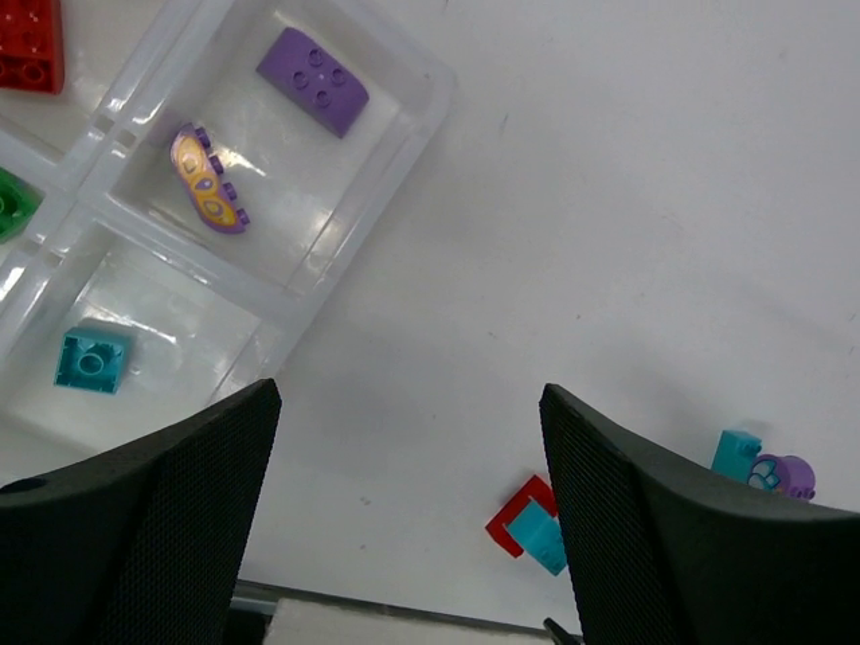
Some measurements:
The hand is nearer to either the flat purple brick at (x=313, y=82) or the red brick at (x=30, y=40), and that one is the flat purple brick.
To center on the cyan brick at (x=92, y=359), the arm must translate left.
The remaining forward travel before the fingers are even with the cyan brick at (x=92, y=359) is 95 millimeters.
